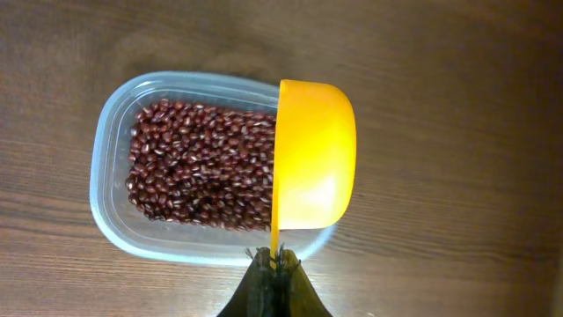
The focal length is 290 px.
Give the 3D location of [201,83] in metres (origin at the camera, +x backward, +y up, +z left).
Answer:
(-0.178, 0.047, 0.049)

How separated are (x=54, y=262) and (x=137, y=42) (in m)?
0.19

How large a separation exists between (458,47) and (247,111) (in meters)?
0.26

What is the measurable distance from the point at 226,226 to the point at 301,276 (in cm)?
15.6

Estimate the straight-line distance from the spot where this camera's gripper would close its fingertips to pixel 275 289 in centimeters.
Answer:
2.4

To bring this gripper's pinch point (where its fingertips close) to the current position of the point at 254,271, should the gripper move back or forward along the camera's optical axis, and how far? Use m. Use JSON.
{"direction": "back", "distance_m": 0.021}

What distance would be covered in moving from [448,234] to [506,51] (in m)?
0.23

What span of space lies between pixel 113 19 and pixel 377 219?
0.30 meters

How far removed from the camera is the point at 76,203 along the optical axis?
0.23 meters

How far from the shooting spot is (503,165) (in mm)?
340

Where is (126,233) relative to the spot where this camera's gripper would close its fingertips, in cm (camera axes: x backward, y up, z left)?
(-7.8, -1.1, 9.3)

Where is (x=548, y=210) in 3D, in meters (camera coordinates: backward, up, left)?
(-0.363, -0.067, -0.346)

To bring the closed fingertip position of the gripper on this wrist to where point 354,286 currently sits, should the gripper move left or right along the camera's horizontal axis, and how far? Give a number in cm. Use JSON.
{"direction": "right", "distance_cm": 7.9}

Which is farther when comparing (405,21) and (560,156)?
(560,156)

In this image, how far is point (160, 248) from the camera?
0.18 m

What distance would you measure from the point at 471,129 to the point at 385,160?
0.12 m

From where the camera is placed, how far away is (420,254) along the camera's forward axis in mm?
316

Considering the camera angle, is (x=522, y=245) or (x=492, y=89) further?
(x=522, y=245)

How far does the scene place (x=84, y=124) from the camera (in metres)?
0.23

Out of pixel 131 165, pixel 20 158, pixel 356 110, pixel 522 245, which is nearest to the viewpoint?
pixel 131 165

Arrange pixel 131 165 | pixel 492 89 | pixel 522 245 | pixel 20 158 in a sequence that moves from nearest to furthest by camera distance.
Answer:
pixel 131 165 → pixel 20 158 → pixel 492 89 → pixel 522 245

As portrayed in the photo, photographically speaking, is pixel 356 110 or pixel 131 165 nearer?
pixel 131 165

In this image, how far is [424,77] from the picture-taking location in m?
0.30

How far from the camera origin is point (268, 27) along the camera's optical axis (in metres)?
0.26

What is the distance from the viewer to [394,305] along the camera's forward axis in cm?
31.1

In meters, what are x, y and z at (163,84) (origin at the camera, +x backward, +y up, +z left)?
(-0.171, 0.044, 0.070)

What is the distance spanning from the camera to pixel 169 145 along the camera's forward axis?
0.659 feet
